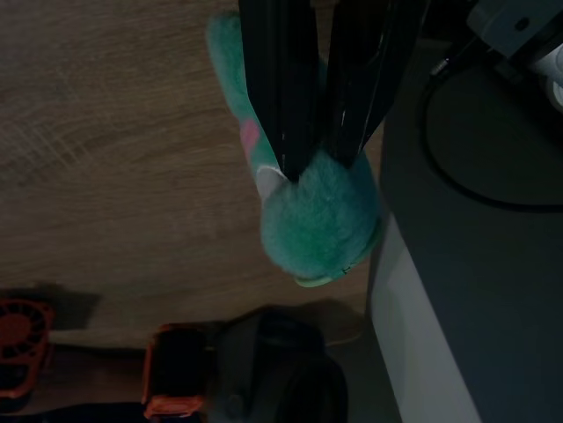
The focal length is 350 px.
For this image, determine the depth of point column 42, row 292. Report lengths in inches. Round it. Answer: 15 in.
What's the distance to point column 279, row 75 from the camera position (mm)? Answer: 67 mm.
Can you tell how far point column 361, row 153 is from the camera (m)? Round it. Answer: 0.10 m.
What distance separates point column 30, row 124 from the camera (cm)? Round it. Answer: 23 cm.
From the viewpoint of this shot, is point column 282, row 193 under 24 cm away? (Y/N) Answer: Y.
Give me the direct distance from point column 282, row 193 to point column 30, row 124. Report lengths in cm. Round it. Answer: 22 cm.
